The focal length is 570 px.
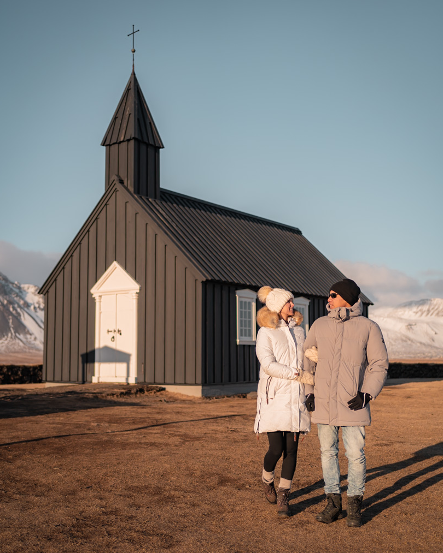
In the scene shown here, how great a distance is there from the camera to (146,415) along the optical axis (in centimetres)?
1154

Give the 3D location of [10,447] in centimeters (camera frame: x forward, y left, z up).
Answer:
(793, 292, -238)

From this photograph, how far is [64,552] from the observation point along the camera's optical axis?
13.3 ft

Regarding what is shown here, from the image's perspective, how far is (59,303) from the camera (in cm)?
1914

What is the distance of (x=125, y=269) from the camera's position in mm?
17361

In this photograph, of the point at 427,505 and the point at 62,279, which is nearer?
the point at 427,505

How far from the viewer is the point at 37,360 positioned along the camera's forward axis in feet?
246

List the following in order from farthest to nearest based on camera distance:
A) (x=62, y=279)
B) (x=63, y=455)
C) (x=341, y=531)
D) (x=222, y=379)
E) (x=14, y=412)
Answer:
(x=62, y=279) → (x=222, y=379) → (x=14, y=412) → (x=63, y=455) → (x=341, y=531)

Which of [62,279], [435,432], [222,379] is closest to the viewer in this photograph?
[435,432]

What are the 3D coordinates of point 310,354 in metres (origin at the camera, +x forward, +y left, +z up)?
(5.11, -0.79, -0.69)

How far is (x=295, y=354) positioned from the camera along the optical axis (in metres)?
5.26

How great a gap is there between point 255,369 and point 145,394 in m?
3.80

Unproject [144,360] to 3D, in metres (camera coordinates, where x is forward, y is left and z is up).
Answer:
(16.49, 2.22, -2.43)

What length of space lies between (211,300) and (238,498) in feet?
35.1

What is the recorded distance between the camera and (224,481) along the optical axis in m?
6.12

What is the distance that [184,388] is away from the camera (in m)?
15.7

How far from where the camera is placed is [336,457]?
16.1 feet

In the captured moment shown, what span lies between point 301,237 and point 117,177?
10.6m

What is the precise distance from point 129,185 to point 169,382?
6.36 meters

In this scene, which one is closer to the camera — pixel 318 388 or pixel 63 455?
pixel 318 388

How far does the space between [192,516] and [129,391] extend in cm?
1067

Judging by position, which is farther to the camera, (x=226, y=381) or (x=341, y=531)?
(x=226, y=381)

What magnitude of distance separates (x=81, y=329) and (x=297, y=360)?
14063 millimetres
